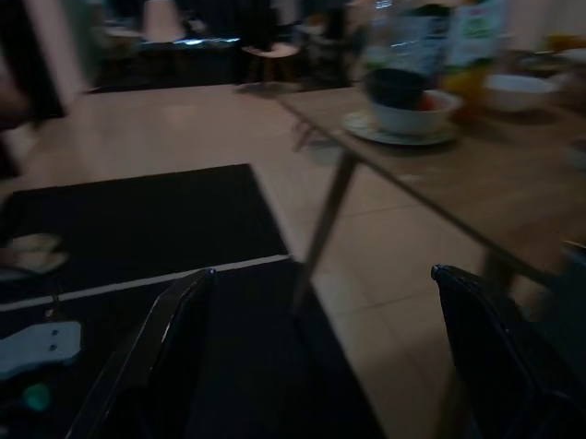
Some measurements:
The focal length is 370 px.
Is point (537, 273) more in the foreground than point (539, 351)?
no

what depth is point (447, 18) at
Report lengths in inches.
around 26.3 inches

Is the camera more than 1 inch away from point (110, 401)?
yes

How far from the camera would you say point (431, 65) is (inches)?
around 28.1 inches

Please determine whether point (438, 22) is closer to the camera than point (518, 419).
no

